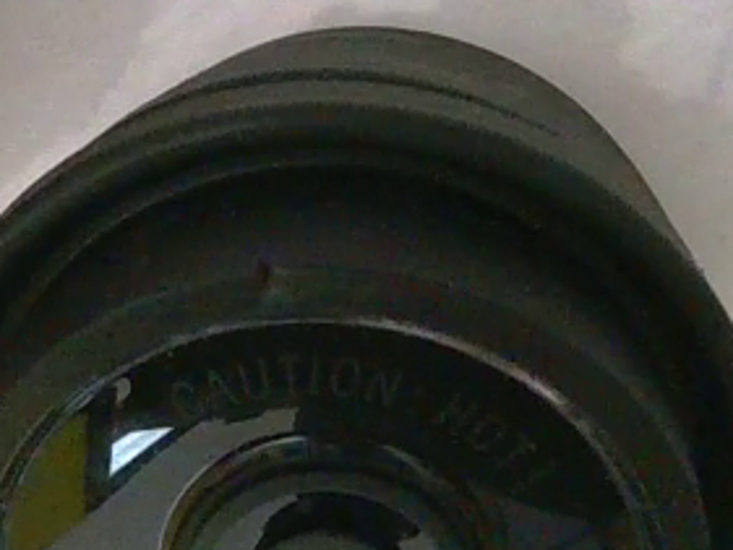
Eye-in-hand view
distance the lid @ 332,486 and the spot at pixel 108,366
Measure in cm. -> 2.1 centimetres
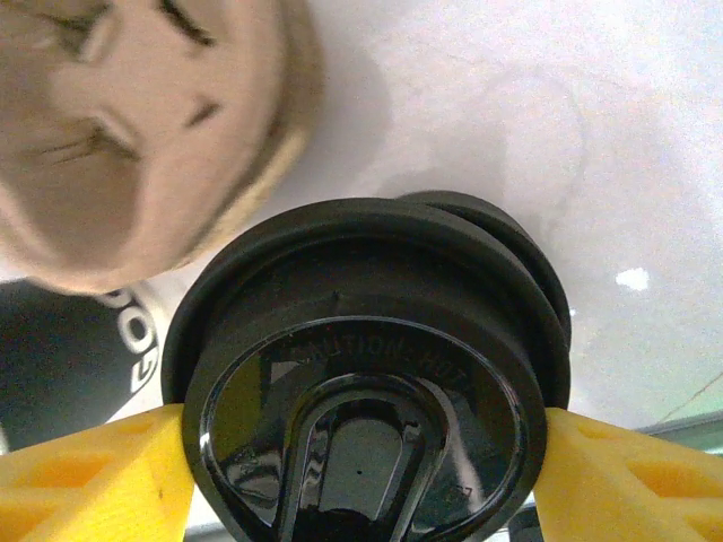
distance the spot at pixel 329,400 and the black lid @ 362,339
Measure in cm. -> 1.2 centimetres
